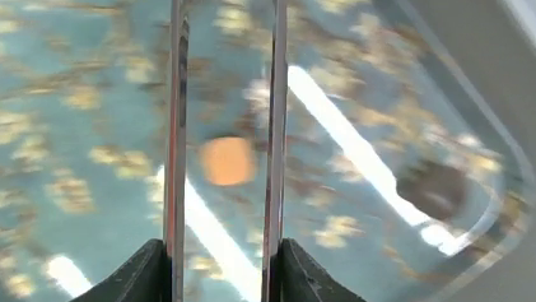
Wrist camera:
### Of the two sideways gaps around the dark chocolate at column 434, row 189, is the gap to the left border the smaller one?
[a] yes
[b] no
[b]

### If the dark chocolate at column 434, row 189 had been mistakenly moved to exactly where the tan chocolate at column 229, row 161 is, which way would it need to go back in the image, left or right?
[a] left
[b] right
[b]

